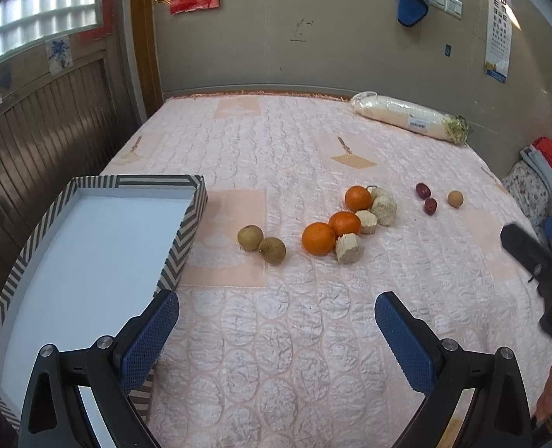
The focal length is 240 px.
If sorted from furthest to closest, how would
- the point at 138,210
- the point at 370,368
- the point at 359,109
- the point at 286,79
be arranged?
the point at 286,79 → the point at 359,109 → the point at 138,210 → the point at 370,368

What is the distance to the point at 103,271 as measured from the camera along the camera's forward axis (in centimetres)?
20.1

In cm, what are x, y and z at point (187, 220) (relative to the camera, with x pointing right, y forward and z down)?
(-8.4, 21.5, -0.3)

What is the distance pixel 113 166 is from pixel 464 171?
0.686 m

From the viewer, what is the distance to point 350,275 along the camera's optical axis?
0.217m

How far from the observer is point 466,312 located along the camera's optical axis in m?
0.183

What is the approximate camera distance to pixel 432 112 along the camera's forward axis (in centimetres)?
43.7

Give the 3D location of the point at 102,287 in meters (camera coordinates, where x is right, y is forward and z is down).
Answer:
(-0.175, 0.188, 0.063)

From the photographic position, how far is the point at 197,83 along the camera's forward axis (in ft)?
2.227

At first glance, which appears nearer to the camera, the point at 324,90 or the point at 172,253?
the point at 172,253

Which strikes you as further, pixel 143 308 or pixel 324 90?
pixel 324 90

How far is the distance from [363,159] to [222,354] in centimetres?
35.0

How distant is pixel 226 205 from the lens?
0.275 metres

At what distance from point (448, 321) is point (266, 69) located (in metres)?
0.796

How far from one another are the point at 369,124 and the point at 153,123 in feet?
1.613

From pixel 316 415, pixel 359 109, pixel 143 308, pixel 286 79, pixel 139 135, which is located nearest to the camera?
pixel 316 415

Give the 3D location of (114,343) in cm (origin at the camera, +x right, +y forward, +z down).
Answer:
(-5.7, 6.2, 4.2)

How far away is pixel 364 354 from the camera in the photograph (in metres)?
0.164

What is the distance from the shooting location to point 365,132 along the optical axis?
1.477 ft

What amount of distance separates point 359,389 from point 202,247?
195 millimetres

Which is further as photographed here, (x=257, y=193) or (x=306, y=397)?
(x=257, y=193)

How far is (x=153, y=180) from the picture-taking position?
10.22 inches

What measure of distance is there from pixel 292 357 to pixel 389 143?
426 millimetres
